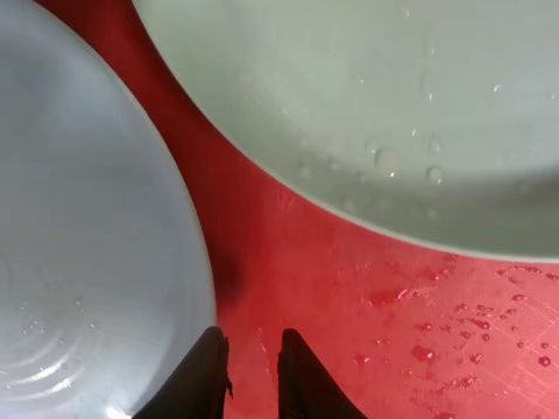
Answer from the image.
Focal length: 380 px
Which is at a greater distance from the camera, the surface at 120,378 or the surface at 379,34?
the surface at 120,378
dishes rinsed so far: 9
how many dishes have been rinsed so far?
9 dishes
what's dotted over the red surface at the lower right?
small water droplets
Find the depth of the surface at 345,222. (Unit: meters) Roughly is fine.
0.11 m
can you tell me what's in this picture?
two pale, wet-looking dishes sit on a red surface, with the dark tips of a gripper poking in at the bottom.
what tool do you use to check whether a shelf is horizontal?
a spirit level
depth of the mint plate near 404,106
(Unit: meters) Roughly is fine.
0.10 m
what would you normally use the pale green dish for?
it's normally used for holding or serving food.
